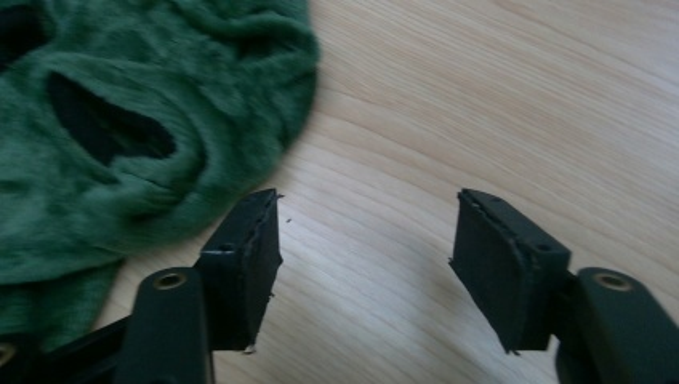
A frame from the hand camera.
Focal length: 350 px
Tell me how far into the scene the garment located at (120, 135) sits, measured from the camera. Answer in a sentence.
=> Seen from the camera, the garment located at (120, 135) lies at a depth of 11.8 cm.
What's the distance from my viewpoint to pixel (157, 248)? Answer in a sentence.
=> From the lens, pixel (157, 248) is about 12.9 cm away.
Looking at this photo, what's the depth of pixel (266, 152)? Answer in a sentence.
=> Pixel (266, 152) sits 13.8 cm from the camera.
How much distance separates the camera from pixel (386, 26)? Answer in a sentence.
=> Relative to the camera, pixel (386, 26) sits at a depth of 17.5 cm.
